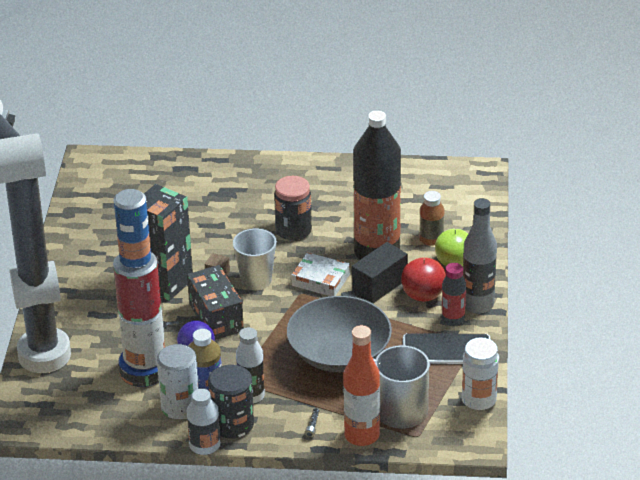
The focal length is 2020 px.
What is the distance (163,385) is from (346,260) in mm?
531

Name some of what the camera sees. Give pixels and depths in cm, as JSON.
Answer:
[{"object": "box", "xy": [320, 274], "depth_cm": 373.0}]

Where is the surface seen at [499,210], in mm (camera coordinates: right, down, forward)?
(348, -57, 3915)

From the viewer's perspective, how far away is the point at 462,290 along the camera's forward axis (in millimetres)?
3610

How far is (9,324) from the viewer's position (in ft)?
16.35

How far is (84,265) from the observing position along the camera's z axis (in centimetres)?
380.5

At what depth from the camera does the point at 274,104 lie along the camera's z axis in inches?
224.40

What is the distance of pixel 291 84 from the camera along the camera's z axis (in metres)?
5.78

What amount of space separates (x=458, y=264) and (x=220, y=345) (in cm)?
45.1

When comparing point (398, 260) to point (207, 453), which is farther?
point (398, 260)

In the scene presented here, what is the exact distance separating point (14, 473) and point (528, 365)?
4.071 ft

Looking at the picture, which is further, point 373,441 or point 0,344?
point 0,344

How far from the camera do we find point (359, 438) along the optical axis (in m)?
3.40

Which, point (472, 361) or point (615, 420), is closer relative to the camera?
point (472, 361)

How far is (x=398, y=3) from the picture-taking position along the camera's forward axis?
6.10m

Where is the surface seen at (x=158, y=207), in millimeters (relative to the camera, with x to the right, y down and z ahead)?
(-290, -58, 3619)

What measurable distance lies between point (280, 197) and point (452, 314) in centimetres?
41.0

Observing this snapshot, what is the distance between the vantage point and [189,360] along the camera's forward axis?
3.41m
